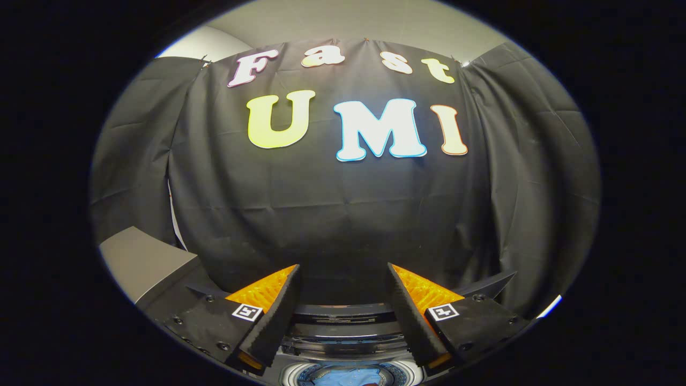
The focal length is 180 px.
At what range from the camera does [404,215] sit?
0.673 m

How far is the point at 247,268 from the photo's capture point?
69.6 cm

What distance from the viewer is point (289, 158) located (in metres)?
0.656

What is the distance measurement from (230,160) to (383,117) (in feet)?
2.238

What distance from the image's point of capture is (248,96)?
60.2cm

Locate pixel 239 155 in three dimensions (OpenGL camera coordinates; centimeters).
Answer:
(-46.2, 22.3, -62.9)

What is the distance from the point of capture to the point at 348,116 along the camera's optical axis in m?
0.635

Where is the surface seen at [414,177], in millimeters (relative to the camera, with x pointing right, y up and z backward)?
(266, 106, -658)

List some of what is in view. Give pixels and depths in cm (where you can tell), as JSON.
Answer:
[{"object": "washing machine", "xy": [343, 342]}, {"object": "black cloth wall", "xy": [343, 214], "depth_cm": 67.0}]

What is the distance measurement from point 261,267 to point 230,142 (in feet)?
2.214

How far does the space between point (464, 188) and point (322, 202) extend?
2.135ft

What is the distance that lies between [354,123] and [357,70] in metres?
0.366

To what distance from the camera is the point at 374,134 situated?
63.9 cm

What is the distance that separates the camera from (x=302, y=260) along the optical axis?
2.298 ft

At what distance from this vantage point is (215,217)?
63.9 centimetres

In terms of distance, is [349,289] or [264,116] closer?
[264,116]

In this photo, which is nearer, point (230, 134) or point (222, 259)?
point (230, 134)
